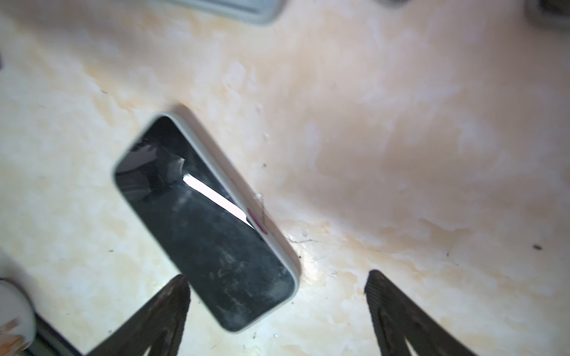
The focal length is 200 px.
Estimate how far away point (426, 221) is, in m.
0.12
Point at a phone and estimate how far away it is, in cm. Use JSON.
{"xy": [181, 184], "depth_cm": 14.2}
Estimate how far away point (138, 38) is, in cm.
14.4
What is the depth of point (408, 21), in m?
0.11
